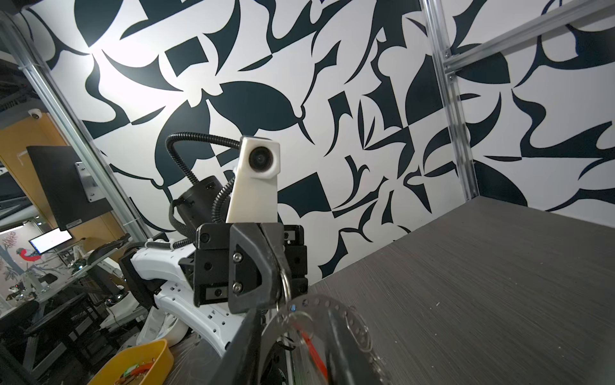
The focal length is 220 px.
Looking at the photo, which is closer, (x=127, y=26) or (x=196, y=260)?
(x=196, y=260)

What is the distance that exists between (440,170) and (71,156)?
1154 mm

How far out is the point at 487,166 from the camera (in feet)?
2.211

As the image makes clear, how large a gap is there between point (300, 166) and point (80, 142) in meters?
0.594

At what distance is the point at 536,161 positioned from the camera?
545 mm

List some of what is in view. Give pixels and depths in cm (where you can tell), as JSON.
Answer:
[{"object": "red tag", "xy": [312, 347]}, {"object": "yellow bin", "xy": [139, 358], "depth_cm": 66.8}]

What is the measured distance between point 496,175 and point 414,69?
15.36 inches

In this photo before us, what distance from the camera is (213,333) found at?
1.321ft

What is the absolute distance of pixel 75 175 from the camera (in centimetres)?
62.3

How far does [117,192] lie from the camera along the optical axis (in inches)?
23.89

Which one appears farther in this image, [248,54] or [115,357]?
[115,357]

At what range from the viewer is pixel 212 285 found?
18.7cm

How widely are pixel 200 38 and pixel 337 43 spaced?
1.228 feet

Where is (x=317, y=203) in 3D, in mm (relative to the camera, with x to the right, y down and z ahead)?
(78, 29, 710)

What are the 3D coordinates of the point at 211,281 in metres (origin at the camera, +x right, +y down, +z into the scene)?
(-0.069, 0.068, 0.181)

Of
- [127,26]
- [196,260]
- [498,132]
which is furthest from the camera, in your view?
[498,132]

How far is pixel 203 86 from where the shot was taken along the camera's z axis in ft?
1.958

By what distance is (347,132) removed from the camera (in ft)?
2.214
